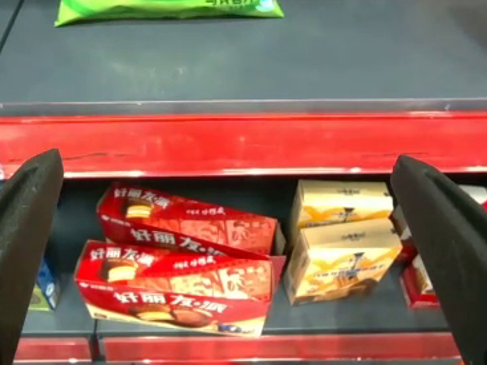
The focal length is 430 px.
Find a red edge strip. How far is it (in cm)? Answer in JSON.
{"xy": [308, 140], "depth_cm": 29.5}
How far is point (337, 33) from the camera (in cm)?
34.2
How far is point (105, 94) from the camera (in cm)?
28.2
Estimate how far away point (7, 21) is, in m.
0.340
